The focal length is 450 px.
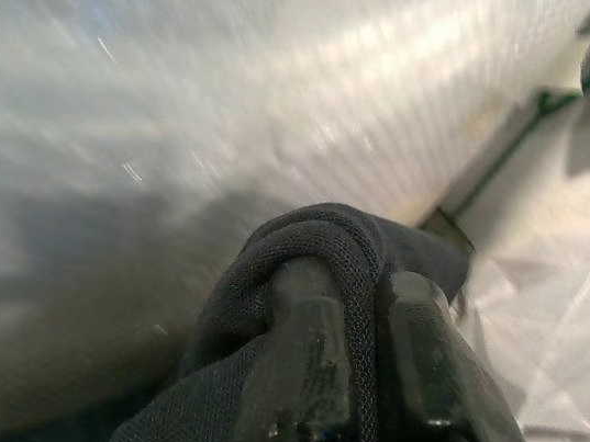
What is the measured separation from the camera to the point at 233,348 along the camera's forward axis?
10.7 cm

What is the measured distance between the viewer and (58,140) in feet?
0.36

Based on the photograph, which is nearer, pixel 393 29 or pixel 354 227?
pixel 354 227

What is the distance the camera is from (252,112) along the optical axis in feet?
0.45

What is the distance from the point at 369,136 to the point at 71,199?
0.11m

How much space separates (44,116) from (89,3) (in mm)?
27

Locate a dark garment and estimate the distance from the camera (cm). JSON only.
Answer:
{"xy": [232, 335], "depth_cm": 10.8}

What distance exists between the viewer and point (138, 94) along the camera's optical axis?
0.373 ft

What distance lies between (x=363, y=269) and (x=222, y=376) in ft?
0.11

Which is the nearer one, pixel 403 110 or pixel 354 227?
pixel 354 227

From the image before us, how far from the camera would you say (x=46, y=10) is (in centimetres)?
9.4

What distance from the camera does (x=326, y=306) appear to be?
0.07m

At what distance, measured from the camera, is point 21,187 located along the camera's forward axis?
0.11 metres

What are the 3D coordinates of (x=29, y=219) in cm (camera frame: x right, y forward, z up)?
(-6.9, 12.0, 0.0)

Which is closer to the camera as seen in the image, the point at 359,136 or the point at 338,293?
the point at 338,293

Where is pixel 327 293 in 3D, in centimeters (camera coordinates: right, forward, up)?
(0.6, 8.2, -1.3)

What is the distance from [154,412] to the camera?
0.09 metres

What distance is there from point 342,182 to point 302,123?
0.04 metres
